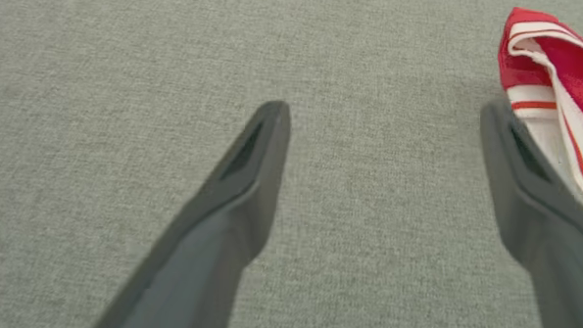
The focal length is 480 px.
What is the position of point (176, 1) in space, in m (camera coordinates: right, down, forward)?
(-0.069, -0.098, 0.288)

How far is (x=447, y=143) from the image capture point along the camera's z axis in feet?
0.731

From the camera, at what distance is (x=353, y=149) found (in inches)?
8.66

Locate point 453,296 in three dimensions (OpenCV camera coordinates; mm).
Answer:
(62, 51, 183)

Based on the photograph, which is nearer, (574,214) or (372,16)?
(574,214)

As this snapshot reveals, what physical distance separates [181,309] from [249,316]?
11.4 centimetres

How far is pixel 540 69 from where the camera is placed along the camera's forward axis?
0.652 feet

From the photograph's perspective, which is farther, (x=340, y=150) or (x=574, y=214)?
(x=340, y=150)

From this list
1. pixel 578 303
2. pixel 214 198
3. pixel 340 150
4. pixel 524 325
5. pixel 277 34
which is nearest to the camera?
pixel 578 303

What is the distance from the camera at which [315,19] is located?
0.924 ft

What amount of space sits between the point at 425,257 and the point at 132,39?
0.614ft

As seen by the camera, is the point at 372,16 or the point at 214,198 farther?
the point at 372,16

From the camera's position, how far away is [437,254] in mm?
192

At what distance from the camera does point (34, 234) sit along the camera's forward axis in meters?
0.196

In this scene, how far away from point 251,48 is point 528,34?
14.4cm

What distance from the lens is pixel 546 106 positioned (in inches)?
7.83

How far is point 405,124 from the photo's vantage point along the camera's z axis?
0.229 metres

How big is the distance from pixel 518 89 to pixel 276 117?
0.491ft

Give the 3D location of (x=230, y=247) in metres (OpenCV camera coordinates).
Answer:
(-0.009, 0.013, 0.082)

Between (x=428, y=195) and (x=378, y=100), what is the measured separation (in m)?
0.059

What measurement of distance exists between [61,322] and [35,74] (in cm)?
12.5

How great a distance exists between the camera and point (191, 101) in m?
0.236

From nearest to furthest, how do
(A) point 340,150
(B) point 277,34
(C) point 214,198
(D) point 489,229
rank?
(C) point 214,198
(D) point 489,229
(A) point 340,150
(B) point 277,34
